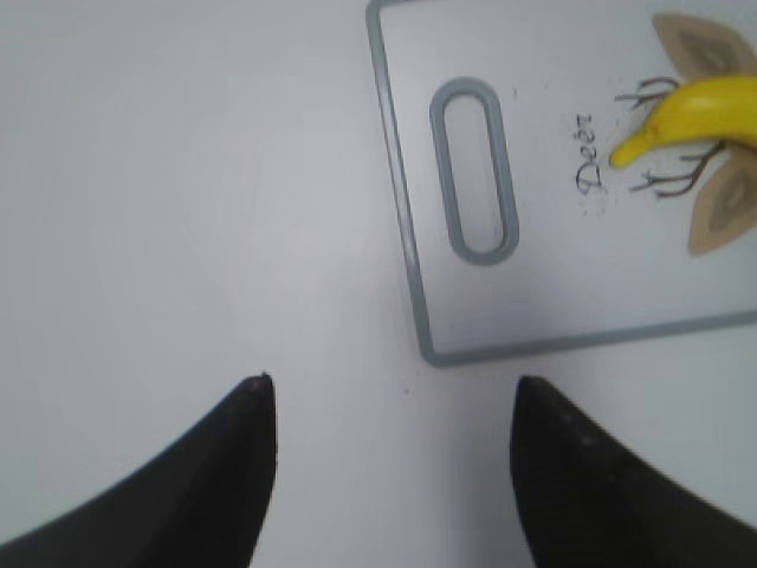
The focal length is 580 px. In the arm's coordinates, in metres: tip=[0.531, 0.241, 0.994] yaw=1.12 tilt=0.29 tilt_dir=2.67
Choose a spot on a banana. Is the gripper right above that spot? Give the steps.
Banana: pixel (716, 107)
Where the gripper would land: (384, 296)
Gap right in the picture ≈ 0.166 m
Gap up in the picture ≈ 0.103 m
Picture right, in the arm's axes = (cos(yaw), sin(yaw)) = (cos(1.12), sin(1.12)) = (0.436, 0.900)
Picture up, in the arm's axes = (-sin(yaw), cos(yaw)) = (-0.900, 0.436)
Move = gap right * picture right + gap up * picture up = 0.166 * (0.436, 0.900) + 0.103 * (-0.900, 0.436) = (-0.020, 0.194) m
New position = tip + move = (0.531, 0.241) + (-0.020, 0.194) = (0.511, 0.435) m
Distance to move = sqrt((-0.020)^2 + 0.194^2) = 0.195 m
Lined up (within 0.02 m)? 0.195 >= 0.02, so no
